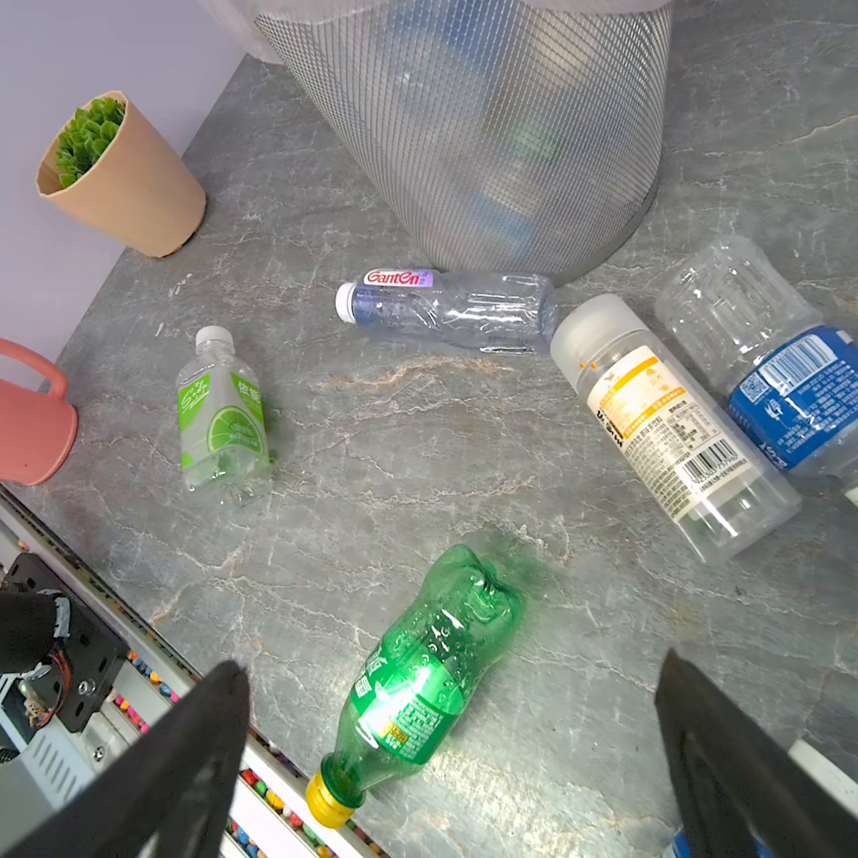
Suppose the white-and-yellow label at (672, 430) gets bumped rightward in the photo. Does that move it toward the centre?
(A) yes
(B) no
B
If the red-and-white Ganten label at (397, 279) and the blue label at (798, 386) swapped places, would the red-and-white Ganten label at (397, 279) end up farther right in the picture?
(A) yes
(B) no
A
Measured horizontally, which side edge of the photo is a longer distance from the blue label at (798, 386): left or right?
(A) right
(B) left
B
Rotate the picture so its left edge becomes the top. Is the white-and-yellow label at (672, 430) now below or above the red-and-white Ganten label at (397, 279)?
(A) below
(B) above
A
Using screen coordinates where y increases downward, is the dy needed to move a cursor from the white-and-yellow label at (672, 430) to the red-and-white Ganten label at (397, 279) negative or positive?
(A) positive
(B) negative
B
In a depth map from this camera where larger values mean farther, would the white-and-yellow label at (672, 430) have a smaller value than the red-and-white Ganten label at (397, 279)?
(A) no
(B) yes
B
